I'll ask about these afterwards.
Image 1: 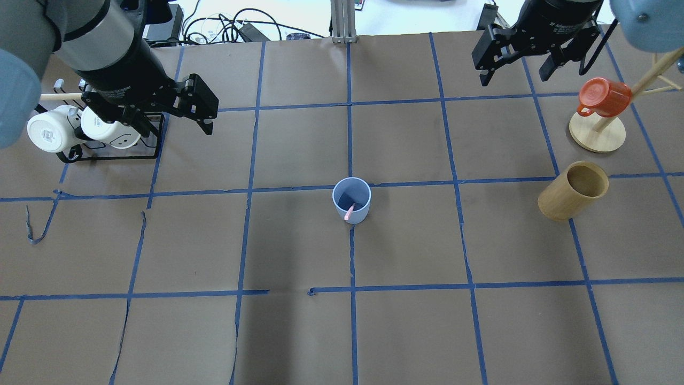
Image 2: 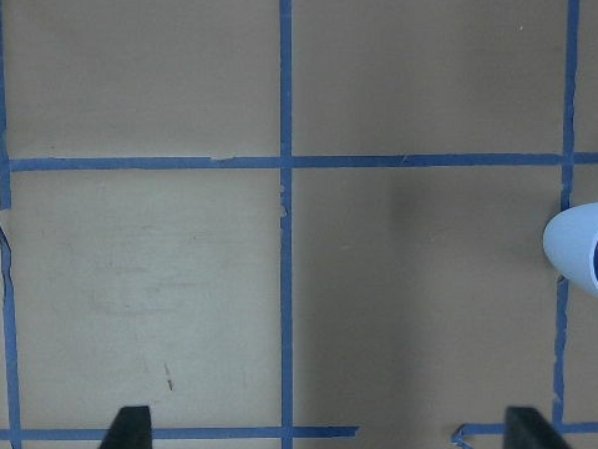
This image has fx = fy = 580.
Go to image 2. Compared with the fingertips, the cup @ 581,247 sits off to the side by 20.8 cm right.
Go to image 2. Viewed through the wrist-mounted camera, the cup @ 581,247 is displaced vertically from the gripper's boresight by 0.5 cm up.
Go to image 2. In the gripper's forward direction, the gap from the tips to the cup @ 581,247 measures 26.1 cm.
